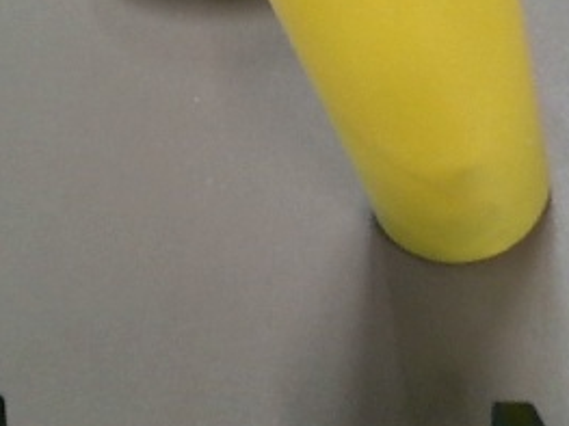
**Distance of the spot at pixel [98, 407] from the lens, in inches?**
about 9in

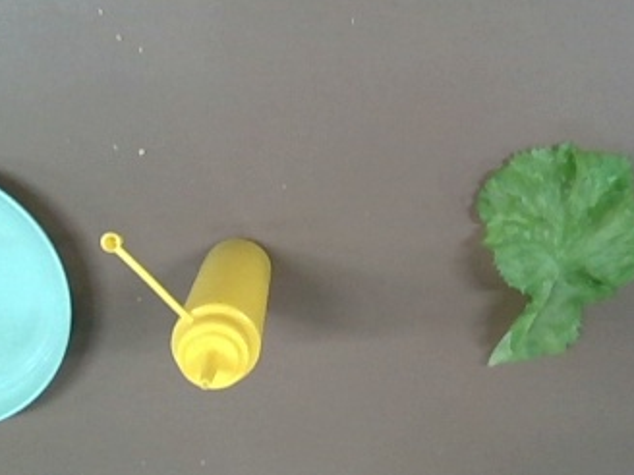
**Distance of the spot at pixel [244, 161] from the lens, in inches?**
about 20in

